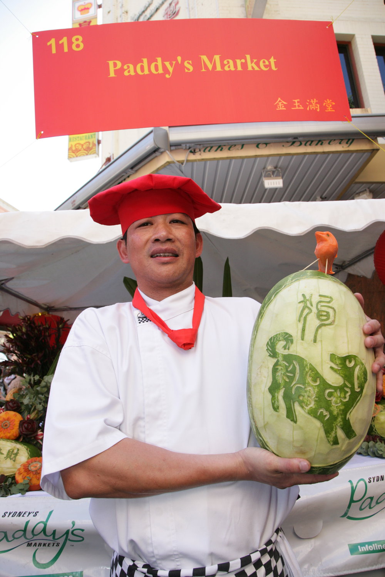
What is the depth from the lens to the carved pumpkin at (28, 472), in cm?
222.3
